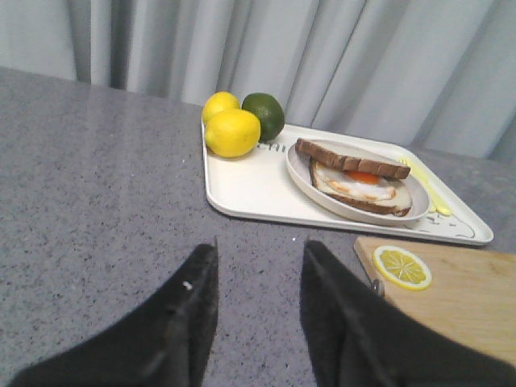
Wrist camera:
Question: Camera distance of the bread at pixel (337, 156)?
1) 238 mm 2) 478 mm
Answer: 2) 478 mm

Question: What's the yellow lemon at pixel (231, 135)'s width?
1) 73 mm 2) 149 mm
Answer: 1) 73 mm

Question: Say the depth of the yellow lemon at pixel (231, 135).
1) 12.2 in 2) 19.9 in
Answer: 2) 19.9 in

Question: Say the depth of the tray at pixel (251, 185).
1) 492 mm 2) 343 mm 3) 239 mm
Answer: 1) 492 mm

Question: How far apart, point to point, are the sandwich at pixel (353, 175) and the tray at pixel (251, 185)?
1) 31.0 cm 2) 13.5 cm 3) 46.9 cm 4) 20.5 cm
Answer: 2) 13.5 cm

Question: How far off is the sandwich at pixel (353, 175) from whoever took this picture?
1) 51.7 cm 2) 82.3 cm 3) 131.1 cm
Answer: 1) 51.7 cm

